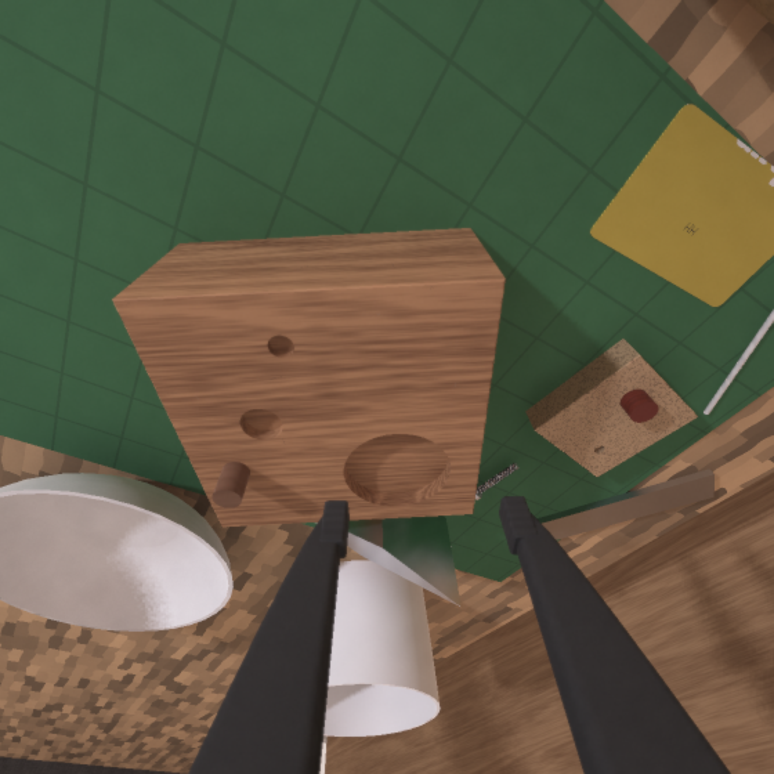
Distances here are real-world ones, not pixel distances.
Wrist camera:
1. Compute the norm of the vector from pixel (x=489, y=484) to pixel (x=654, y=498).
12.4 cm
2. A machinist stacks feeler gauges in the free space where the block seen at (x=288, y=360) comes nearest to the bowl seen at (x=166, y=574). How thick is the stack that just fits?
3.7 cm
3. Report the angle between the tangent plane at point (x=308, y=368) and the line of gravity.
90°
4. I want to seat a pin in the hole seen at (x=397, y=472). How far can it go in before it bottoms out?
0.8 cm
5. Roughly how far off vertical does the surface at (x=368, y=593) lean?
3°
